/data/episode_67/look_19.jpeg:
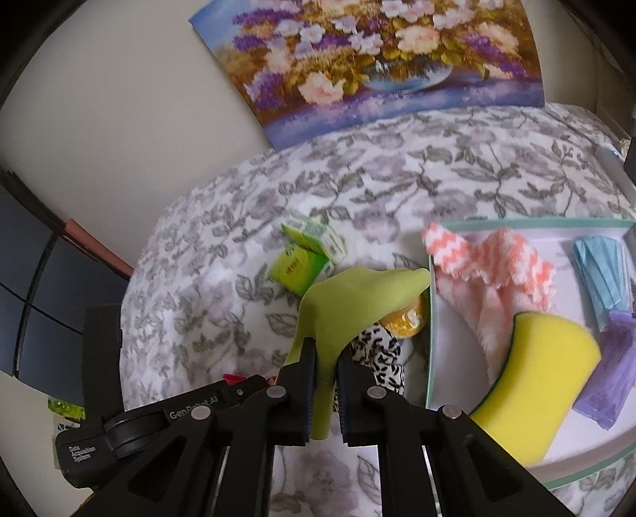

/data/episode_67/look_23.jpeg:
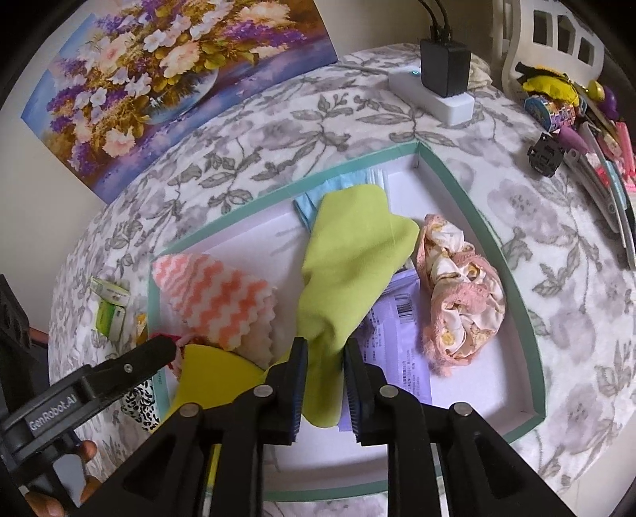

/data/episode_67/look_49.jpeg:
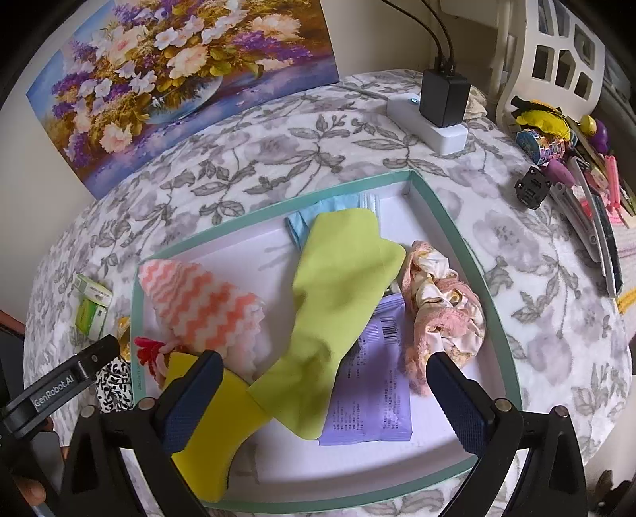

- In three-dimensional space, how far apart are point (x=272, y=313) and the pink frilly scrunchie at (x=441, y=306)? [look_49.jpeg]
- Just about 126 millimetres.
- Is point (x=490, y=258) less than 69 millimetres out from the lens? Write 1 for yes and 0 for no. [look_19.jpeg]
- 0
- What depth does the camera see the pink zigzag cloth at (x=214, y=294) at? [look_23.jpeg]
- Depth: 163 millimetres.
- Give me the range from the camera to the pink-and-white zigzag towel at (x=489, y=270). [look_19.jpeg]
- That's 158 millimetres.
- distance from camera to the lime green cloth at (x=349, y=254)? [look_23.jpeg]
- It's 154 millimetres away.
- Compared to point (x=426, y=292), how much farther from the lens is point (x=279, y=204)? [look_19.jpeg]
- I'd say 181 millimetres.
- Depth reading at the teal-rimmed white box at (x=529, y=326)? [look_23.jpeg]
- The camera is 110 millimetres from the teal-rimmed white box at (x=529, y=326).
